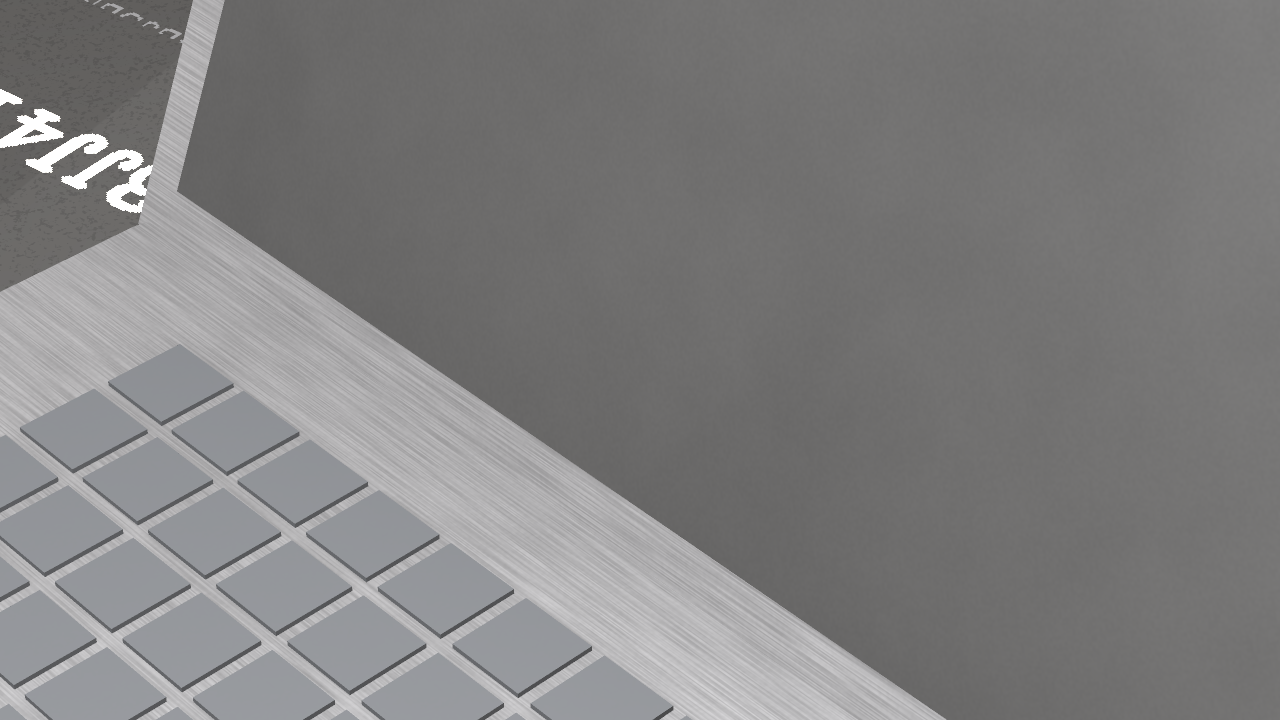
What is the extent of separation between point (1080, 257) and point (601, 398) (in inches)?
3.93

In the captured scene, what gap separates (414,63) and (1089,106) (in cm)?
14.1

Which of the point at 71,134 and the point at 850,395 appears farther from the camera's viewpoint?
the point at 71,134

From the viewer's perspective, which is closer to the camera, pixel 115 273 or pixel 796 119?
pixel 796 119

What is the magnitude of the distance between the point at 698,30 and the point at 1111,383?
9.5 centimetres

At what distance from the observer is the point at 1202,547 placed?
44.0cm

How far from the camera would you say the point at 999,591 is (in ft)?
1.525

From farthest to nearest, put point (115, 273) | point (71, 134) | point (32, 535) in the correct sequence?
point (71, 134) > point (115, 273) > point (32, 535)

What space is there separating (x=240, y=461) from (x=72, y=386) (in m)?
0.040

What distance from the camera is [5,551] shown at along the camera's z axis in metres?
0.518

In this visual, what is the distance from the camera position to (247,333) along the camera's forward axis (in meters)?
0.566

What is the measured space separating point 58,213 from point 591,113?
0.151m

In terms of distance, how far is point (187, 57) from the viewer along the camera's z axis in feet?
1.911

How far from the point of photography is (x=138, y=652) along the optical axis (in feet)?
1.633

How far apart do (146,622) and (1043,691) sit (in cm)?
14.8

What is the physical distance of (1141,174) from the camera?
442 mm

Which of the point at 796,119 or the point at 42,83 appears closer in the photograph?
the point at 796,119

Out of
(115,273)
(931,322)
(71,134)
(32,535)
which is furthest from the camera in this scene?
(71,134)

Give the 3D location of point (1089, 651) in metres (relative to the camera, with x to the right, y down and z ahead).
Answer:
(0.066, 0.043, 0.455)

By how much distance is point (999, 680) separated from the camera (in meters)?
0.466

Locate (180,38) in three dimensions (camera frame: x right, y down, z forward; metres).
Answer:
(-0.100, -0.070, 0.670)

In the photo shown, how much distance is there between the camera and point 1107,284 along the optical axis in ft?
1.468

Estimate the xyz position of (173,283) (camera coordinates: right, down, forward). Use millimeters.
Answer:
(-88, -14, 578)
